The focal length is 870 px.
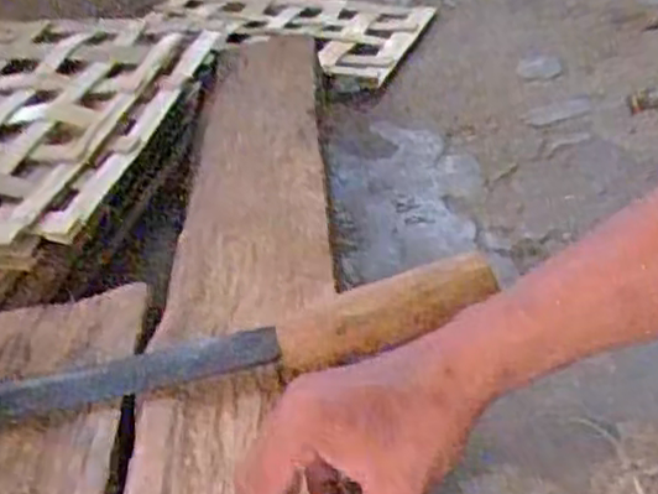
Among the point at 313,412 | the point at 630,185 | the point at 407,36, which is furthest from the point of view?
the point at 407,36

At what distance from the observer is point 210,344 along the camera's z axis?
0.53m

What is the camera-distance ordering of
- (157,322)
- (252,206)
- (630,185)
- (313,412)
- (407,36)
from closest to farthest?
(313,412)
(157,322)
(252,206)
(630,185)
(407,36)

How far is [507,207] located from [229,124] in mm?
239

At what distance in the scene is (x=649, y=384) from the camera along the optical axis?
0.54 m

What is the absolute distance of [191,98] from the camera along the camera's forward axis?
2.443ft

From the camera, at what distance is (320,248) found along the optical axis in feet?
1.98

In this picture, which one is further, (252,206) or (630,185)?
(630,185)

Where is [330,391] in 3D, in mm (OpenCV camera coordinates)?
(1, 65, 388)

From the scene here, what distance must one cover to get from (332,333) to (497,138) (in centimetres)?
38.2

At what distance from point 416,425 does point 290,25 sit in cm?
76.3

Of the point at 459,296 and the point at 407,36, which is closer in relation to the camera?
the point at 459,296

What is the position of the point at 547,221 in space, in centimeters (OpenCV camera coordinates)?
(17.5, -2.1, 68.7)

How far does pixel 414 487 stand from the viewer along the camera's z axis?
380 mm

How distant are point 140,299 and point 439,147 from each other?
1.102 feet

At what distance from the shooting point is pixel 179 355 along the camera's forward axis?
0.53 meters

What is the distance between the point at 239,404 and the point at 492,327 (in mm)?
172

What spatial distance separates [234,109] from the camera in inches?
28.70

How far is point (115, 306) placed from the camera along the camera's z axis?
1.894 ft

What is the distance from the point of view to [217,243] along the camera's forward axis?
61.9cm

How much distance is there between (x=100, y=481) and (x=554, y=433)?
0.26m

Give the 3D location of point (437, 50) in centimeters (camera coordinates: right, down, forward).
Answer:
(12.2, -22.2, 97.1)
